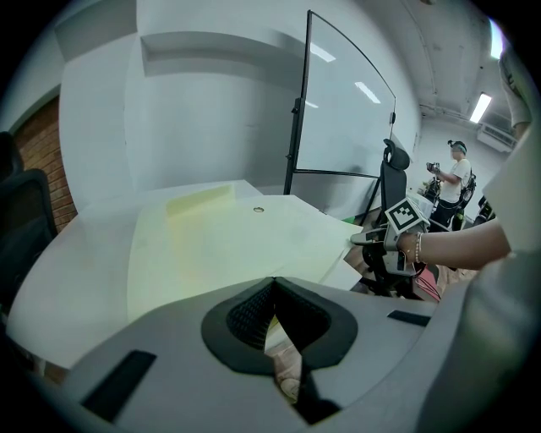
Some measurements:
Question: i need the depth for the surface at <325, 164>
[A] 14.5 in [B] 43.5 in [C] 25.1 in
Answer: C

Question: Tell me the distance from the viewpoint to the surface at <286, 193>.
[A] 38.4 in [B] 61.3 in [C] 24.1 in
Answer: C

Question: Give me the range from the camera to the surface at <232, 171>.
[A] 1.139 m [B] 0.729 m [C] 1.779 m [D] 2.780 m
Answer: B

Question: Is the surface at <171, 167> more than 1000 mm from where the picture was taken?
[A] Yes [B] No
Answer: B

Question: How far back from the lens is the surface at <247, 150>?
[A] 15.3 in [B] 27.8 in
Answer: B

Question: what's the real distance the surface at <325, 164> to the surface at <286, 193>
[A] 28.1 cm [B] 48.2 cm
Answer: A

